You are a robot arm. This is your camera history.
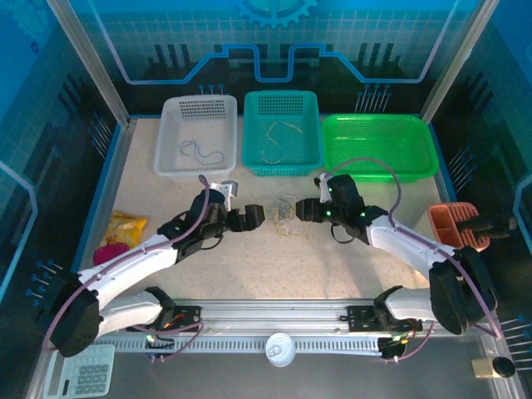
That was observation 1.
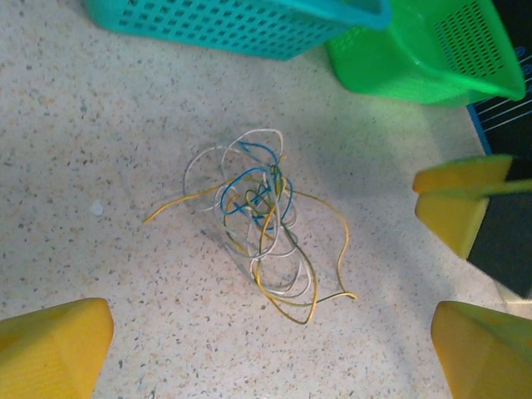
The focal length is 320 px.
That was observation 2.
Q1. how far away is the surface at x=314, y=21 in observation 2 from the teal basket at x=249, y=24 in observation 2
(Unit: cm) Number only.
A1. 5.3

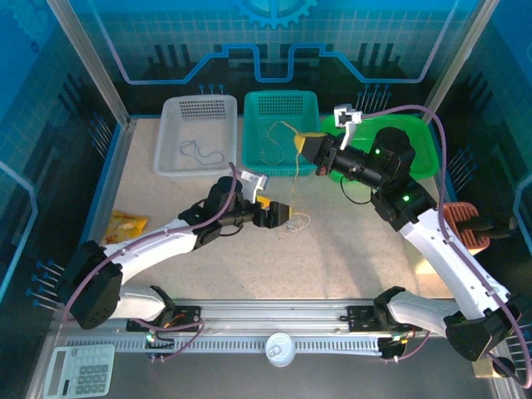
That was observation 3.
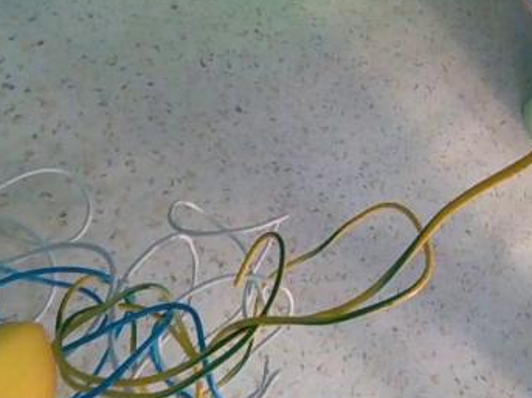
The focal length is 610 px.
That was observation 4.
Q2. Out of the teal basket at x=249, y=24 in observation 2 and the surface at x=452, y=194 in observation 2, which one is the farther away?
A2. teal basket at x=249, y=24 in observation 2

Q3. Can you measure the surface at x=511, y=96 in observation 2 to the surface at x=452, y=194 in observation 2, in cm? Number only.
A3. 39.9

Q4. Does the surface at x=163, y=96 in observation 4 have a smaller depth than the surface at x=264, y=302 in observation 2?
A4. No.

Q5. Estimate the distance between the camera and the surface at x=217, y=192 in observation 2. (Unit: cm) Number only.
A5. 25.6

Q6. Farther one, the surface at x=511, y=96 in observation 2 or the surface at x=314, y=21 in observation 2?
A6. surface at x=511, y=96 in observation 2

